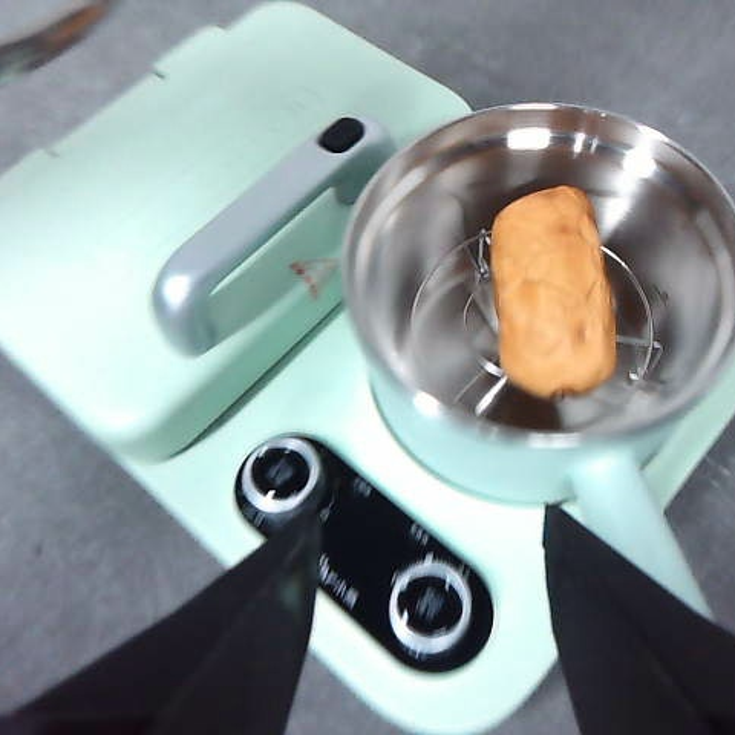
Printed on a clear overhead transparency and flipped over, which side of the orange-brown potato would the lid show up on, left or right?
Right.
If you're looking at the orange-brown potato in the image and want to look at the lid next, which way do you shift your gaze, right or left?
Left.
